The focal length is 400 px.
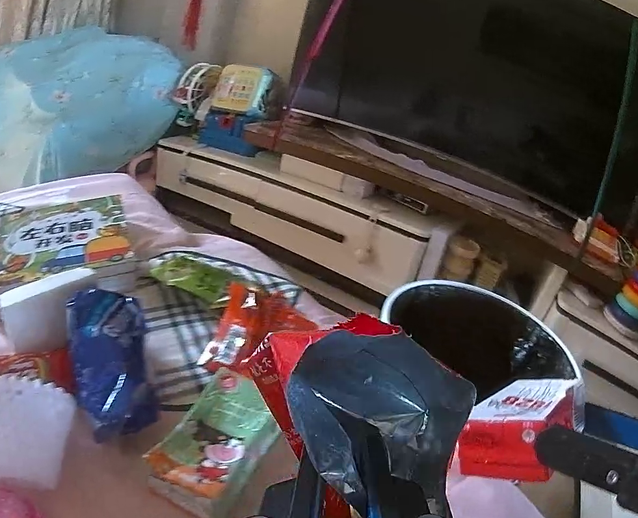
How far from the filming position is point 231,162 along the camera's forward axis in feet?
4.683

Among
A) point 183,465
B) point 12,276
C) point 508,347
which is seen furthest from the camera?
point 508,347

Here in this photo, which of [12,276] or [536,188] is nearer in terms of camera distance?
[12,276]

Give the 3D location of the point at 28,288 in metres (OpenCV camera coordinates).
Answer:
(-0.204, 0.008, 0.234)

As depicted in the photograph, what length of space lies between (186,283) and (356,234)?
0.945 m

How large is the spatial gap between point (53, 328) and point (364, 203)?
1083mm

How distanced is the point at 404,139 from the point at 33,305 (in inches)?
49.06

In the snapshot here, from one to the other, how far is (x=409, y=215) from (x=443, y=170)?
0.654 feet

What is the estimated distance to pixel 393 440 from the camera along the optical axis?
9.4 cm

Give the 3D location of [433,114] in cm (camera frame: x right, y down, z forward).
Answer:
(35.3, -48.0, 122.6)

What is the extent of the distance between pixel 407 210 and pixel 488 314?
2.762 ft

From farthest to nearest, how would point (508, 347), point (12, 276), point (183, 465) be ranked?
point (508, 347), point (12, 276), point (183, 465)

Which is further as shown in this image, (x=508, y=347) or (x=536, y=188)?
(x=536, y=188)

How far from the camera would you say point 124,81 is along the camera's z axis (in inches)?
57.49

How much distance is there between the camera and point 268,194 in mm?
1378

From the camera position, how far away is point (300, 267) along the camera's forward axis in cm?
143.9

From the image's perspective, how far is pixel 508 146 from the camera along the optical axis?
3.751 ft

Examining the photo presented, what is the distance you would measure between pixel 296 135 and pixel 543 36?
2.856ft

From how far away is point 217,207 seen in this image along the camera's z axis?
1529mm

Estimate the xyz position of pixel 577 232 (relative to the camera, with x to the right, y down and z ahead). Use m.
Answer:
(0.770, -0.120, 1.062)

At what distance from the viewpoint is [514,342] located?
43.0cm

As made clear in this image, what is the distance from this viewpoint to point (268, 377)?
12.8cm
